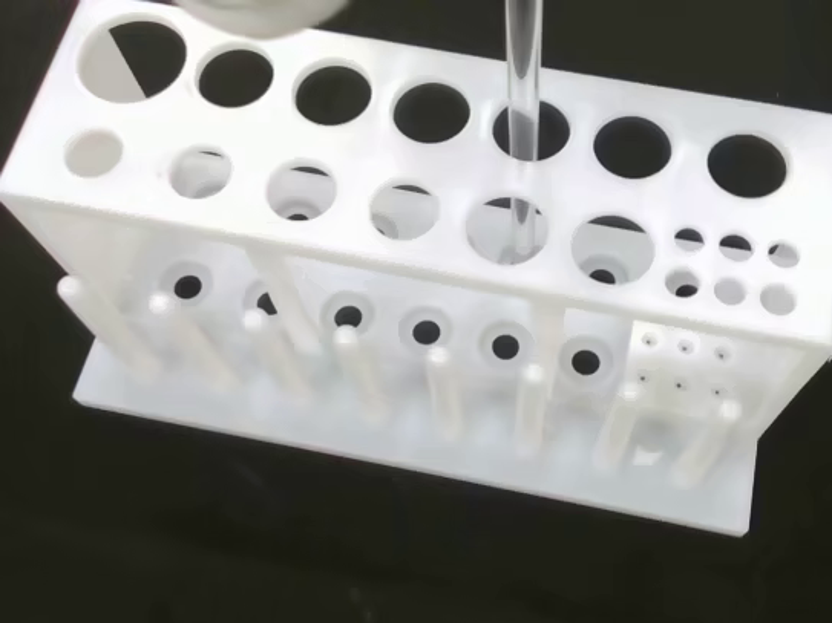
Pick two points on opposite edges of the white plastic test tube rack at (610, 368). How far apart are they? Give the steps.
True span ≈ 13.1 cm
Edges: (385, 462), (452, 56)
Apparent span = sqrt((452 - 385)^2 + (462 - 56)^2) = 411 px
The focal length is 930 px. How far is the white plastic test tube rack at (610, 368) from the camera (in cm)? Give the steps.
Depth = focal length * true span / apparent span = 930 * 13.1 / 411 = 29.6 cm
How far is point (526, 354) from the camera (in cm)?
32.7
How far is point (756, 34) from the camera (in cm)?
38.2
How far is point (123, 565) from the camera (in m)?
0.303
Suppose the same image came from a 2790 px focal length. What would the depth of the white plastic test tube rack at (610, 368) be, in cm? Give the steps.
Depth = focal length * true span / apparent span = 2790 * 13.1 / 411 = 88.9 cm
